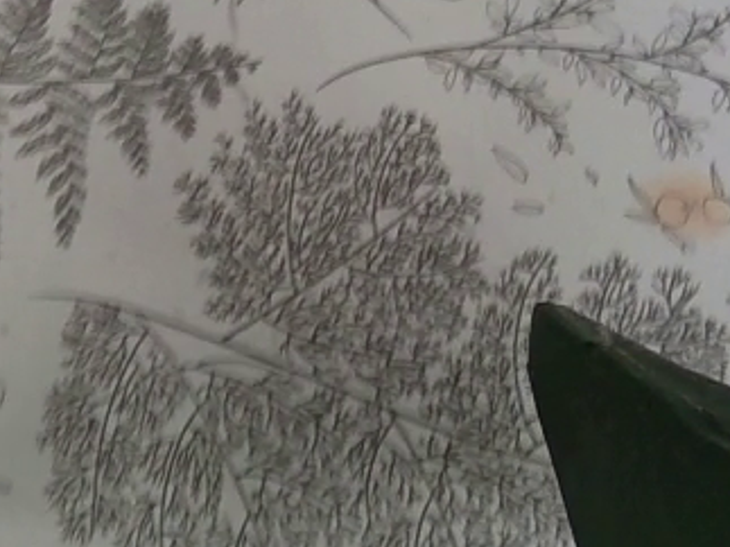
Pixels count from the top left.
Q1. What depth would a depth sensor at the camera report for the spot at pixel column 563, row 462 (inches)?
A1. 5.4 inches.

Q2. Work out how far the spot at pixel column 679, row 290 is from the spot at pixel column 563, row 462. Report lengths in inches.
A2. 2.4 inches.

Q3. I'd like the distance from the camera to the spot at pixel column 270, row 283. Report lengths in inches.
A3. 7.0 inches.

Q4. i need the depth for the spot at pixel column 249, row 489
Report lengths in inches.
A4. 6.8 inches.

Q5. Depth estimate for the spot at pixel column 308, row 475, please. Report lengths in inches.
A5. 6.9 inches.

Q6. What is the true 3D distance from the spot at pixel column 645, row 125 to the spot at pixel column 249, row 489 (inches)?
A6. 4.3 inches.

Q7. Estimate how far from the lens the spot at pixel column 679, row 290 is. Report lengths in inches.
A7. 7.3 inches.

